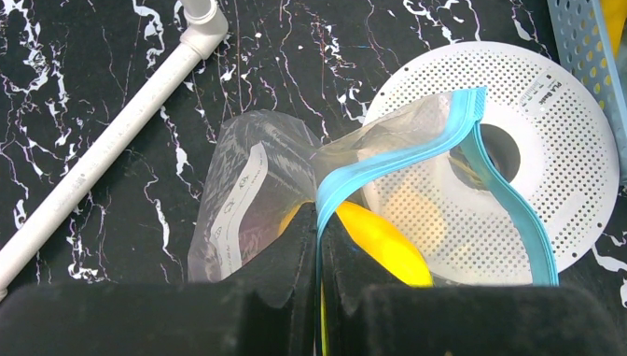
camera range to the spot at 383,273 (centimeters) = 8
camera range to the spot at 264,256 (centimeters) = 10
camera range to the spot at 3,353 (centimeters) = 3
